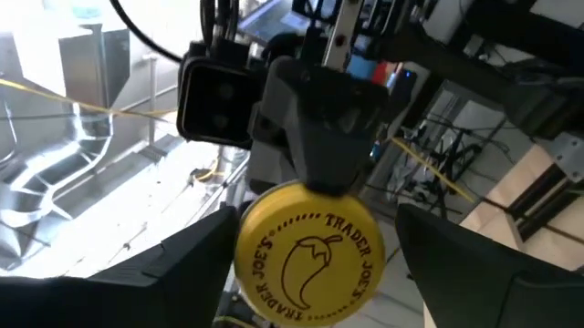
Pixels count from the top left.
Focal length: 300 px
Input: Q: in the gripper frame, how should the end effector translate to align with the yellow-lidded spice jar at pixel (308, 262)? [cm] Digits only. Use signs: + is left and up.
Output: (+0.6, -0.2)
